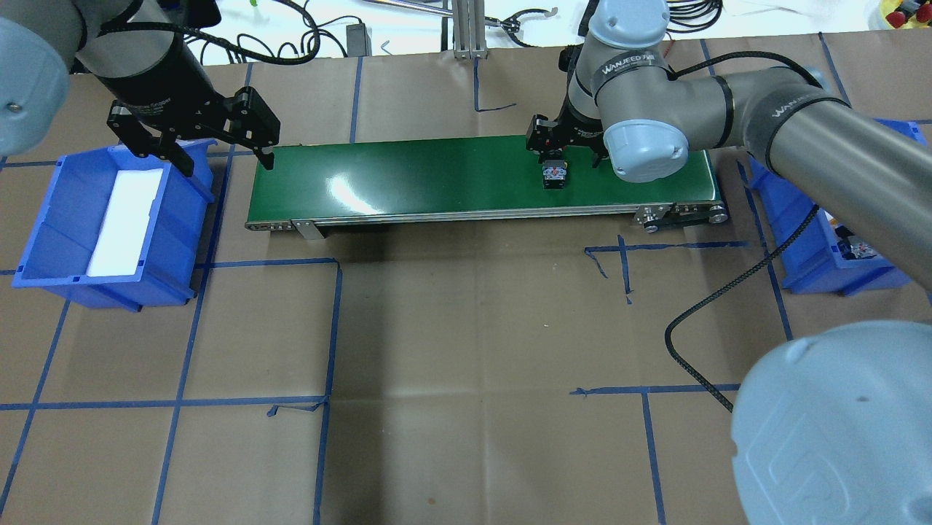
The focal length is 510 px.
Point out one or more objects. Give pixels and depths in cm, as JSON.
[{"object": "black power adapter", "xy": [358, 39], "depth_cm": 121.2}, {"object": "aluminium frame post", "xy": [468, 16], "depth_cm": 97.5}]
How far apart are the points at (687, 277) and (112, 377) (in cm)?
96.1
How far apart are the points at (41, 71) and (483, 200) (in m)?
0.624
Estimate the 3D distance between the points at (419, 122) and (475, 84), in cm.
14.5
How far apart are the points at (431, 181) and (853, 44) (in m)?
0.917
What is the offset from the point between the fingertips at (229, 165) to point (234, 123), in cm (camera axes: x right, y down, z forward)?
3.2, -3.1, -5.8
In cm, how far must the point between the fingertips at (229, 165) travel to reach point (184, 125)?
8.5
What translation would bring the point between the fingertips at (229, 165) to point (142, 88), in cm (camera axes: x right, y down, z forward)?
0.3, -3.2, -15.9
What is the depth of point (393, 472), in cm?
74.5
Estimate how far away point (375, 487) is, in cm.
74.2
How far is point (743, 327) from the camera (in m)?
0.805
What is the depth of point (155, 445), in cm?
77.7
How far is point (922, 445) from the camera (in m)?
0.177
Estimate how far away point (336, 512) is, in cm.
72.8
